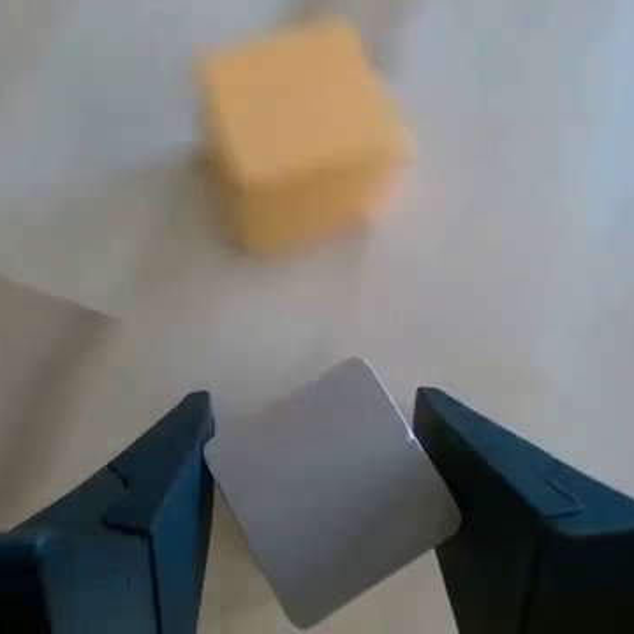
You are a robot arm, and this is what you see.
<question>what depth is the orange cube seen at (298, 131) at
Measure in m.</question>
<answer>0.100 m</answer>
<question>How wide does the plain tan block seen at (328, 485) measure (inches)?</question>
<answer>1.1 in</answer>
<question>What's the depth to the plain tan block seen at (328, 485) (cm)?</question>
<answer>8.3 cm</answer>
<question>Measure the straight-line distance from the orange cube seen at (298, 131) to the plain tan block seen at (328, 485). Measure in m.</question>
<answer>0.060 m</answer>
